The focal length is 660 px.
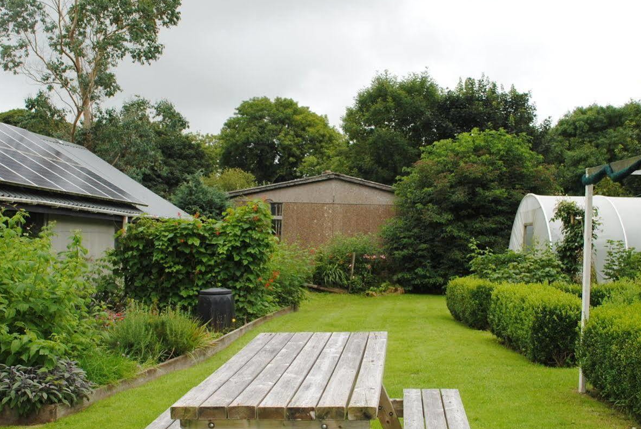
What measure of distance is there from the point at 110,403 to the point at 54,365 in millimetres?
659

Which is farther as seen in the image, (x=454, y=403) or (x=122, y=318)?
(x=122, y=318)

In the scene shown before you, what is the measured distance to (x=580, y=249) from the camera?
1376 centimetres

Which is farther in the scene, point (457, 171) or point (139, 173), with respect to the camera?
point (139, 173)

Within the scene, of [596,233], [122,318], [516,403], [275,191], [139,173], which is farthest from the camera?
[139,173]

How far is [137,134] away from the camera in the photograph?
27655mm

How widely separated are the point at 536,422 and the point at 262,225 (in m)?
7.76

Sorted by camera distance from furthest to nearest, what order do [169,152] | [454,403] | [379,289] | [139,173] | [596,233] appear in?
[169,152] → [139,173] → [379,289] → [596,233] → [454,403]

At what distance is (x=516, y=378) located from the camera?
7.50 metres

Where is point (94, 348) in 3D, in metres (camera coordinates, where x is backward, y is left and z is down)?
(-7.44, 2.57, 1.52)

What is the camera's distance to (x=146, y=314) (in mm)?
9287

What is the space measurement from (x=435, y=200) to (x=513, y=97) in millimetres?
14446

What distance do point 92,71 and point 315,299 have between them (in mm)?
14895

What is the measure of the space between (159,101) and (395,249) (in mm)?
18969

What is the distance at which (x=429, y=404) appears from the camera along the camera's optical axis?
420cm

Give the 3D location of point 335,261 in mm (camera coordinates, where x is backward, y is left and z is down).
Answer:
(-21004, -471, 1503)

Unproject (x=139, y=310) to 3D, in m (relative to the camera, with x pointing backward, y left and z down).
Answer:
(-9.84, 2.70, 1.44)

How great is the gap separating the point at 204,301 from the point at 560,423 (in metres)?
6.79

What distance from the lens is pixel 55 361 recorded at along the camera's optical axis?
20.1 ft

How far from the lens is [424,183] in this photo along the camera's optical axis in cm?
2200

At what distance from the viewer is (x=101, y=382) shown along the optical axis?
678cm

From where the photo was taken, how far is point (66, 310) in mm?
6491

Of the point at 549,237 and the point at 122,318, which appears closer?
the point at 122,318
